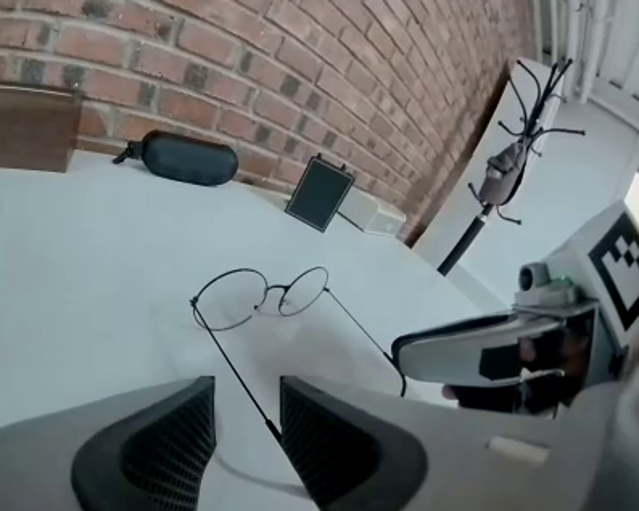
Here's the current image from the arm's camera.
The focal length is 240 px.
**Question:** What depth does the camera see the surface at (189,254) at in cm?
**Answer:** Around 21.0cm

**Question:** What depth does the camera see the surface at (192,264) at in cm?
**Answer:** Around 20.2cm

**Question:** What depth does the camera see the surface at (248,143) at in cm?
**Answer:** Around 47.7cm

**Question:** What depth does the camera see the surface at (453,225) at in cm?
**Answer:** Around 131.8cm

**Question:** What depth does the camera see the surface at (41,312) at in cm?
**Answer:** Around 8.1cm

